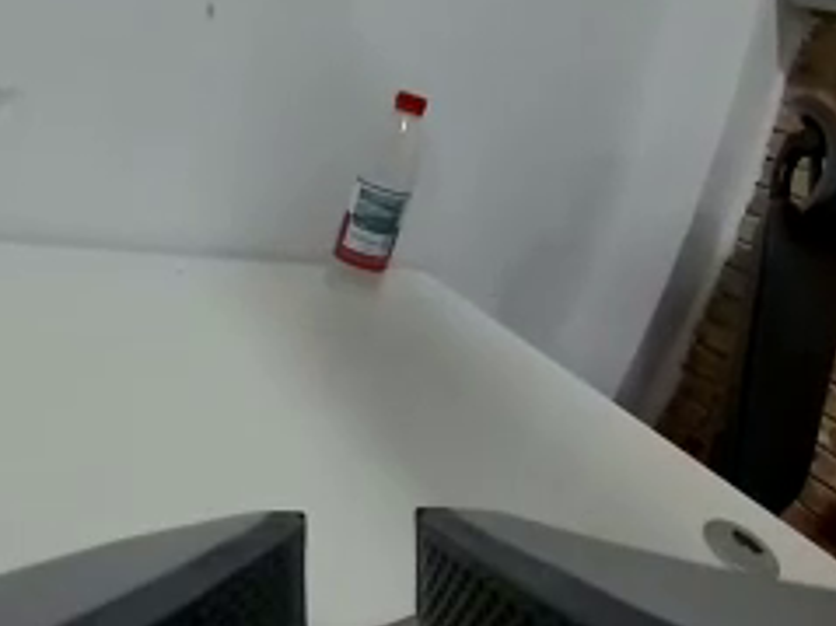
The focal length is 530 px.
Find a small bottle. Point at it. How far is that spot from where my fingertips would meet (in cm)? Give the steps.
Where the fingertips would meet: pixel (392, 486), depth ≈ 11.0 cm
Small bottle: pixel (376, 208), depth ≈ 56.3 cm
Forward = object depth − fingertip depth = 56.3 − 11.0 = 45.3 cm
Right of the fingertips ≈ 1.4 cm
Down from the fingertips ≈ -9.2 cm
Straight-line distance = √(forward² + right² + down²) = √(45.3² + 1.4² + (-9.2)²) = 46.2 cm
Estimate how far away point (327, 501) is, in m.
0.29
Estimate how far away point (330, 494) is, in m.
0.30
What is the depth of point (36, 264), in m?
0.45
